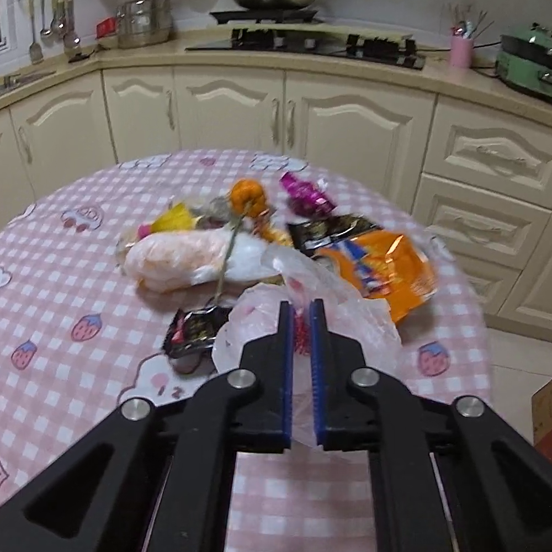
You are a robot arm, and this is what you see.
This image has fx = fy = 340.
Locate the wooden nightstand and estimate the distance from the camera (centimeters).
no wooden nightstand visible
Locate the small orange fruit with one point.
245,196
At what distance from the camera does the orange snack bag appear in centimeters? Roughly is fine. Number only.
28
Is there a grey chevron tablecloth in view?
no
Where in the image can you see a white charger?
white charger not visible
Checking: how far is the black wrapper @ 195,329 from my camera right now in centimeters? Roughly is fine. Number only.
22
